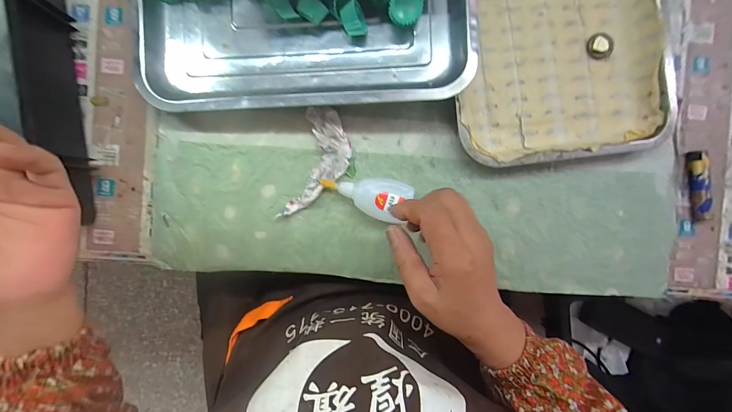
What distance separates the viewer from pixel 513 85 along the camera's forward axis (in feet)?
1.150

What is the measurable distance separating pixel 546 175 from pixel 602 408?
22.8 centimetres

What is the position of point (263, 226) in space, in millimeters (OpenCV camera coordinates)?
(-116, 23, 350)

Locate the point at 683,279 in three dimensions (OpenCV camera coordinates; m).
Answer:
(0.374, 0.086, 0.364)

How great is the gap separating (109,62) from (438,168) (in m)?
0.385

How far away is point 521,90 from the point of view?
0.351 metres

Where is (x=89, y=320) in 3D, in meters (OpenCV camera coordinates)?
(-0.987, 0.409, 1.104)

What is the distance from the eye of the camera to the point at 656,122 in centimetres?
34.2

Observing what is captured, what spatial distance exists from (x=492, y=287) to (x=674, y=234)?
10.60 inches

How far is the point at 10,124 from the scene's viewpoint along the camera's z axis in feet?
0.828

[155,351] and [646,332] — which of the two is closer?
[646,332]

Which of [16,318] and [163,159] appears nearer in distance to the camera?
[16,318]

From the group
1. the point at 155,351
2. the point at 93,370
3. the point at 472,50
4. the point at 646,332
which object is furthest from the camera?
the point at 155,351

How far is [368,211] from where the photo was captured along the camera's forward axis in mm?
329

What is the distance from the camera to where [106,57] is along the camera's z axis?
1.128 feet

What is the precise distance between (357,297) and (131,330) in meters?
1.194

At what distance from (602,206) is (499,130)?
0.152 metres

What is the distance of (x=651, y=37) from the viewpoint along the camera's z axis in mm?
340

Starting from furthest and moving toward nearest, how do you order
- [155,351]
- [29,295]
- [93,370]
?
1. [155,351]
2. [93,370]
3. [29,295]

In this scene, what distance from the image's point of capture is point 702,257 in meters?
0.366

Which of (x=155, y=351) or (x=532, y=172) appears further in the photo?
(x=155, y=351)

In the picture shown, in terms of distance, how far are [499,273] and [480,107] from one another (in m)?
0.192

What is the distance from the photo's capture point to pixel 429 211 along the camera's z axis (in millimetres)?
247
